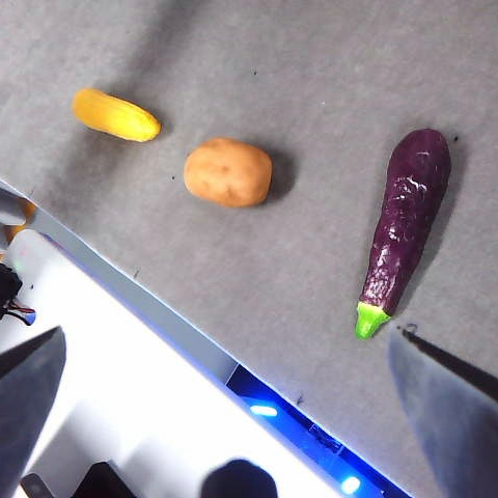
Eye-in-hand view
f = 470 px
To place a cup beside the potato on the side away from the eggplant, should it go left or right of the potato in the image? left
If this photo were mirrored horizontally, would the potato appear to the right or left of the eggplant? right
